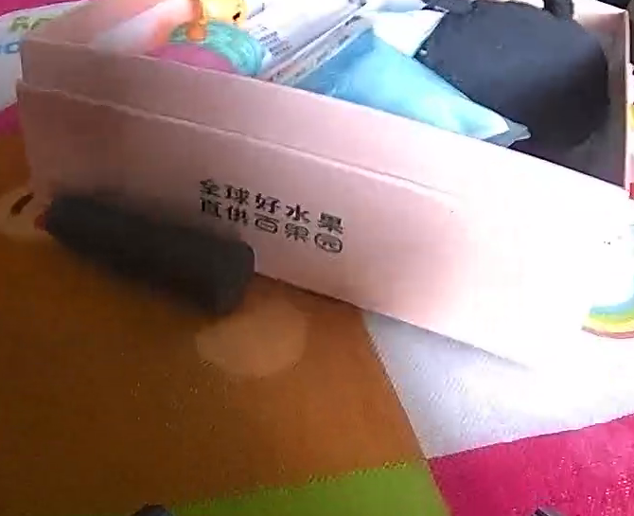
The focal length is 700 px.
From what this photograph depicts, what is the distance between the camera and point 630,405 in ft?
0.654

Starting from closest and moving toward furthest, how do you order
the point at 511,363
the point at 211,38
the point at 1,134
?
the point at 511,363, the point at 211,38, the point at 1,134

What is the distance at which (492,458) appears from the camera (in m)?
0.182

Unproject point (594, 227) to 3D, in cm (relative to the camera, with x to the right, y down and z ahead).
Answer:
(7.3, -0.9, 17.6)

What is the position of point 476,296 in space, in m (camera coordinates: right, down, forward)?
(0.046, 0.011, 0.202)

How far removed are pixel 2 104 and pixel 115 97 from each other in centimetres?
14.2

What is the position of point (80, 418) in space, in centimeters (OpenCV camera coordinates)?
(-6.5, 4.2, 18.1)

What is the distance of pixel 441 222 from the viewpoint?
194 mm

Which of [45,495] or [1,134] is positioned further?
[1,134]

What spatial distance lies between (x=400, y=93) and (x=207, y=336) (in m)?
0.095

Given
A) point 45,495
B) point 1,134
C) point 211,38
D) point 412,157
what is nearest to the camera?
point 45,495

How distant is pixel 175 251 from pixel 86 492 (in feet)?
0.266

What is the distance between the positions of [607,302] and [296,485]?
0.133 metres

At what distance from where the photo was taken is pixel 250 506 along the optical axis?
165 millimetres

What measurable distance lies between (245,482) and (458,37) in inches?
7.28

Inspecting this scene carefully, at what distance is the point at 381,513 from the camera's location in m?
0.166

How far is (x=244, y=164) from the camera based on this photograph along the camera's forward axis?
207mm

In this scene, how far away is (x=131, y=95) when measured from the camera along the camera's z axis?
21.0 cm

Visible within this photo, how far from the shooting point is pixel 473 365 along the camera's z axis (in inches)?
8.19

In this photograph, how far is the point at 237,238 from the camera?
22.5cm

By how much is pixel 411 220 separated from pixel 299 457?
72 millimetres

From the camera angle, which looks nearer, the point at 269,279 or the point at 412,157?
the point at 412,157

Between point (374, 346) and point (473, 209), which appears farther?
point (374, 346)
